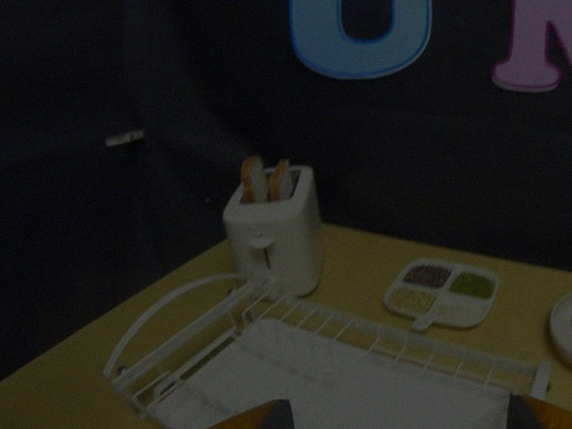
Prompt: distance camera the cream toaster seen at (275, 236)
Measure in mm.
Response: 584 millimeters

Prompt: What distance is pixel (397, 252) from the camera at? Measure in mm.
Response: 745 millimeters

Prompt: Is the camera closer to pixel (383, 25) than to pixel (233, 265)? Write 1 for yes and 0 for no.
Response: 1

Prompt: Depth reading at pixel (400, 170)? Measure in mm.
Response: 774 millimeters

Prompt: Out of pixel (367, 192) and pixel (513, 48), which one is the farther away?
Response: Pixel (367, 192)

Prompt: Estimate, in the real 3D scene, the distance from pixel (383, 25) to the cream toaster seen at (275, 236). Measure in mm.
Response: 447 millimeters

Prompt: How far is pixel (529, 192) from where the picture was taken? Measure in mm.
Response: 649 millimeters

